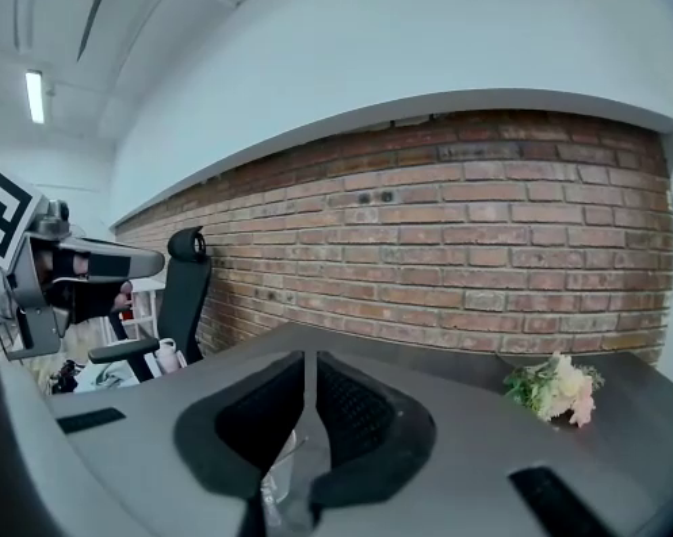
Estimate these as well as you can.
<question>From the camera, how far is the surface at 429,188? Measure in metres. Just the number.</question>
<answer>0.532</answer>
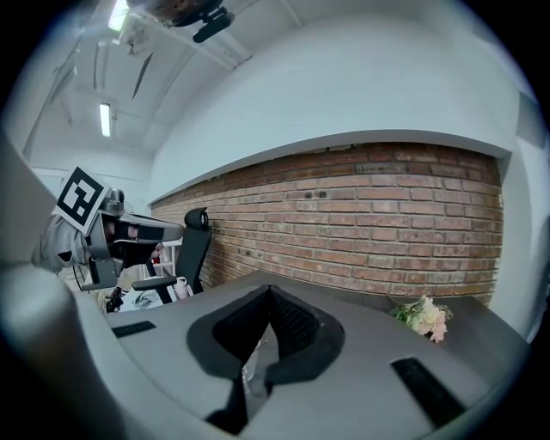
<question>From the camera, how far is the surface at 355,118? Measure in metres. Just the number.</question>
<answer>0.387</answer>
